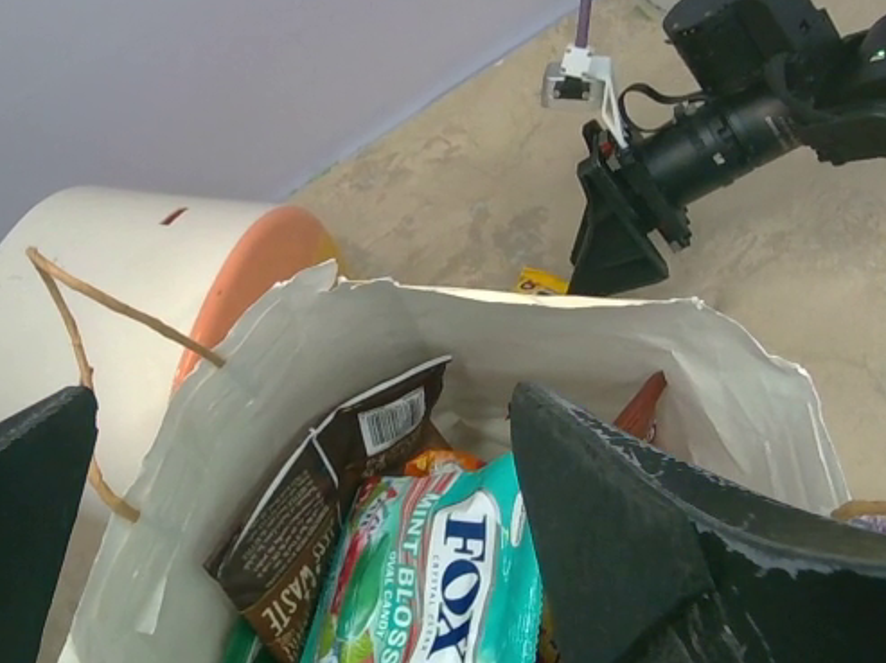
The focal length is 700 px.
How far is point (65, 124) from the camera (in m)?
0.573
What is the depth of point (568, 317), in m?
0.315
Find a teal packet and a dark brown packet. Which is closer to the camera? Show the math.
Teal packet: pixel (448, 581), depth ≈ 29.2 cm
Dark brown packet: pixel (304, 498), depth ≈ 35.5 cm
Depths: 29.2 < 35.5
Closer: teal packet
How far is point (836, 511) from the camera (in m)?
0.220
